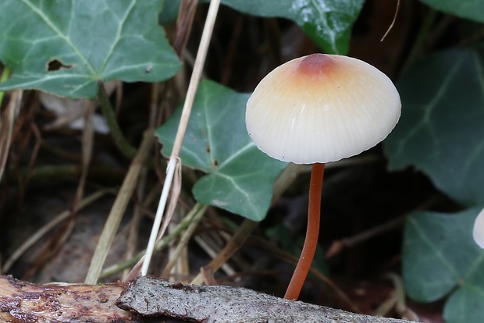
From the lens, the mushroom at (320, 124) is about 11 cm away.
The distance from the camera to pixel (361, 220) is 20 cm.
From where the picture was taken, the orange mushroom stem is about 12 cm away.
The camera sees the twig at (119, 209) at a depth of 15 cm.
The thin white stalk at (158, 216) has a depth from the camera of 13 cm.
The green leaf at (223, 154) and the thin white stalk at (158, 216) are 2 cm apart.
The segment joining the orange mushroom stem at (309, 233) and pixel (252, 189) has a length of 2 cm.
